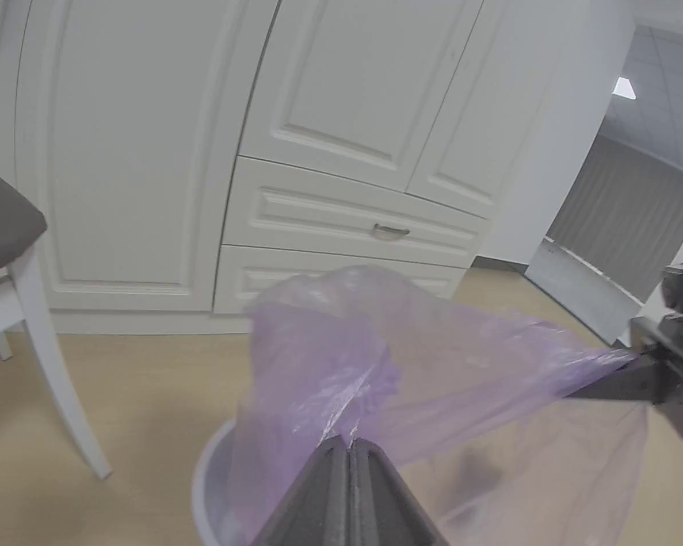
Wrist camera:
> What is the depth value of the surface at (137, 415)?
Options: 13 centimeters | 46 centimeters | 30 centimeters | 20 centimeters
46 centimeters
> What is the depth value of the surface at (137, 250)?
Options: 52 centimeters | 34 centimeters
52 centimeters
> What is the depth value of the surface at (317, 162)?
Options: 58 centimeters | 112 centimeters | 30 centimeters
58 centimeters
